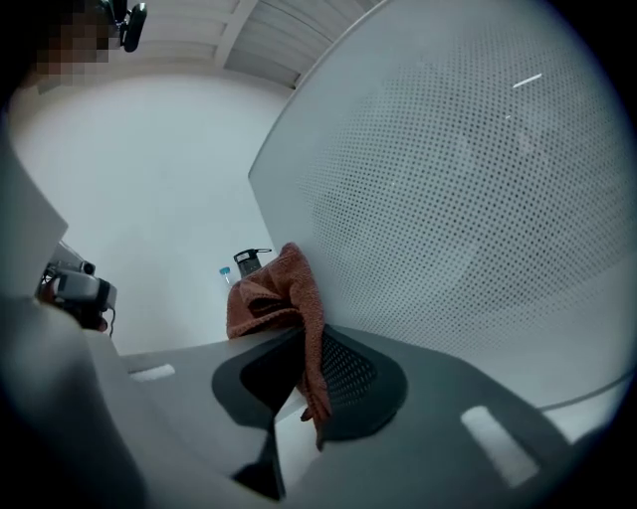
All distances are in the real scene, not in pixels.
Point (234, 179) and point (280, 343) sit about 68.5 cm from each other.
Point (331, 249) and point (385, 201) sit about 4.2 cm from each other.
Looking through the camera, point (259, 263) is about 46.7 cm away.
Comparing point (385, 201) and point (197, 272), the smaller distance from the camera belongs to point (385, 201).
